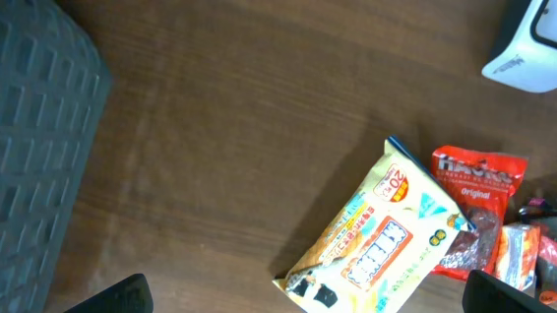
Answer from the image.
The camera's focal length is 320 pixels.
Which answer, left or right, is the true side of the gripper where the white scanner located at 555,30 sits in the camera view?
right
If the gripper must move away from the white scanner located at 555,30, should it shift left or right in this view?
left
To push the dark grid-walled bin located at 51,75 aside, should the gripper travel along the left or right part of the frame?
left
